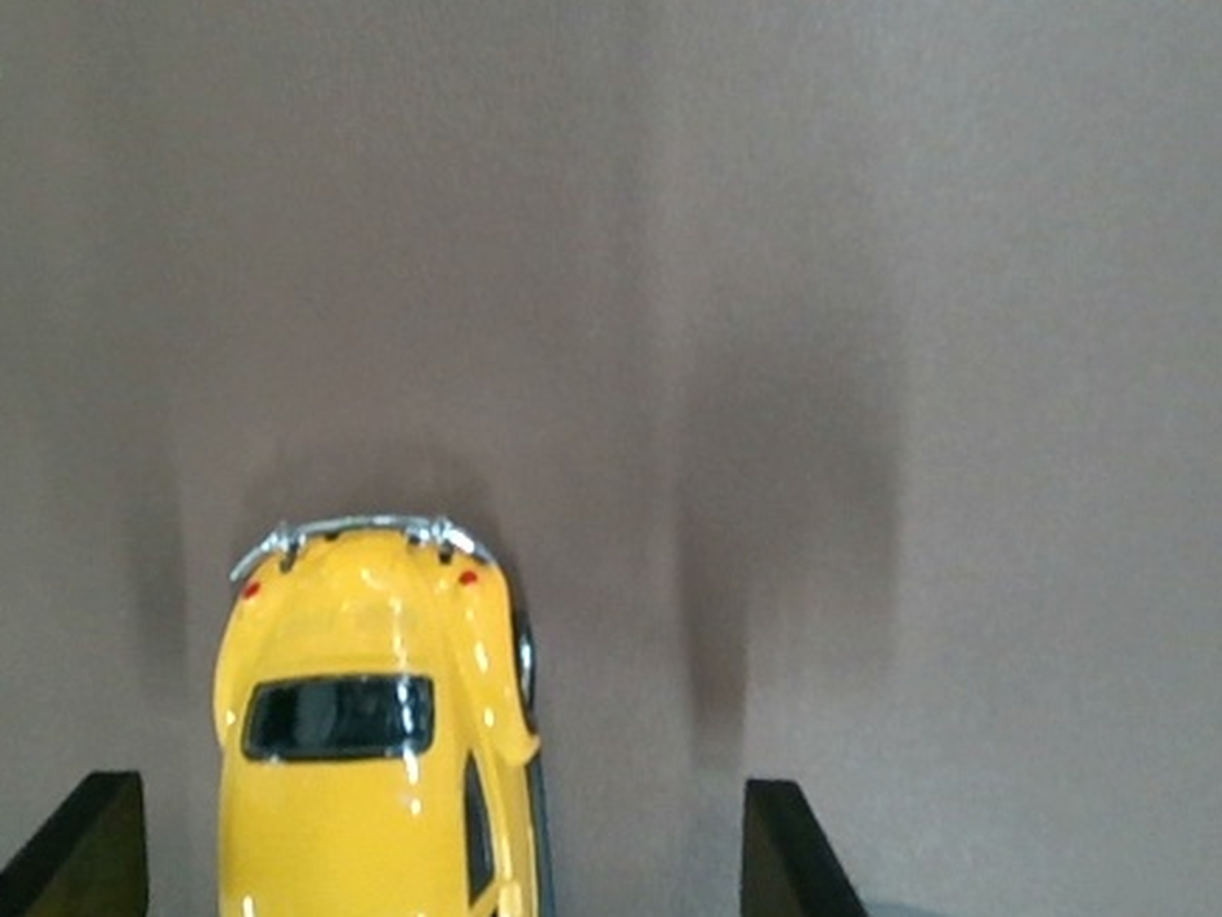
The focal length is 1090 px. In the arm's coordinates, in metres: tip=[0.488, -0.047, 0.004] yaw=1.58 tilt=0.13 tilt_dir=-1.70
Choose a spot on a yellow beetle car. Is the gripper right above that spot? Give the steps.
Yellow beetle car: at (385, 831)
Where the gripper would land: (453, 808)
Error right in the picture ≈ -0.004 m
Error up in the picture ≈ 0.008 m, after correcting for the viewing angle (in raw pixels, the point is below the landing spot)
Picture right, in the arm's axes = (cos(yaw), sin(yaw)) = (cos(1.58), sin(1.58)) = (-0.009, 1.000)
Picture up, in the arm's axes = (-sin(yaw), cos(yaw)) = (-1.000, -0.009)
Move = error right · picture right + error up · picture up = -0.004 · (-0.009, 1.000) + 0.008 · (-1.000, -0.009) = (-0.008, -0.004) m
Goal = tip + move = (0.488, -0.047) + (-0.008, -0.004) = (0.480, -0.051) m
Distance to move = √((-0.008)² + (-0.004)²) = 0.009 m
Lined up (within 0.02 m)? 0.009 < 0.02, so yes
